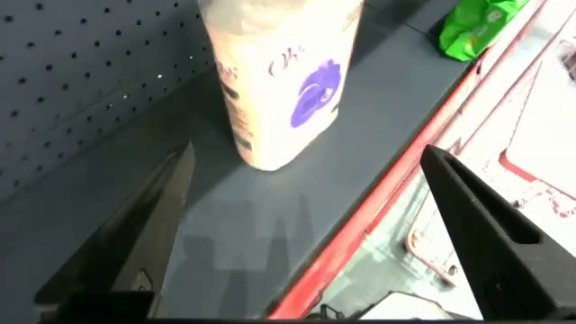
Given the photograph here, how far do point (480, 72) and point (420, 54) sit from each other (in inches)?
4.36

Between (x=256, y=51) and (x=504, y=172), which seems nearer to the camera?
(x=256, y=51)

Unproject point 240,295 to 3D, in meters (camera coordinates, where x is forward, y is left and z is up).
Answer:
(0.300, 0.046, -0.132)

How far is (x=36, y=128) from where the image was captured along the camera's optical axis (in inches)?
13.03

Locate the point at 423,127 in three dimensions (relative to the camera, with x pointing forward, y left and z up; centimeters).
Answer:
(42.1, -20.2, 5.9)

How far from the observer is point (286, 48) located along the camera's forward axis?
0.747 feet

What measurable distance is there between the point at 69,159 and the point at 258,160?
24.9 cm

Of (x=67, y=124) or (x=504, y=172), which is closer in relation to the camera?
(x=67, y=124)

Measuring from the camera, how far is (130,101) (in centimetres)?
39.2

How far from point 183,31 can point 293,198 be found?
26.6cm

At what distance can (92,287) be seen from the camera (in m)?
0.061

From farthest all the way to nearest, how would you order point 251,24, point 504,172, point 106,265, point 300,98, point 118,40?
1. point 504,172
2. point 118,40
3. point 300,98
4. point 251,24
5. point 106,265

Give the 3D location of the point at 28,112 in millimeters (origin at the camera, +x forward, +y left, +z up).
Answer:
(317, 283, 61)

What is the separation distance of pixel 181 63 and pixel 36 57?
0.162 meters

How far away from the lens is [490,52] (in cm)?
49.3

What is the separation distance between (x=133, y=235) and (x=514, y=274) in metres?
0.095

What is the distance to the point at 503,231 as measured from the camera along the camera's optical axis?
76mm

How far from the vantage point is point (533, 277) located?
0.064 m

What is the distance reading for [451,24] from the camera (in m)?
0.464

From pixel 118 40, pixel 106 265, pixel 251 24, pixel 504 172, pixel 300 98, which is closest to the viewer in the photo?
pixel 106 265

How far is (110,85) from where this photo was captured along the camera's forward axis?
363mm

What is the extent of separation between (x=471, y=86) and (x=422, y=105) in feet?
0.434

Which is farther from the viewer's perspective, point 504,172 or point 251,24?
point 504,172
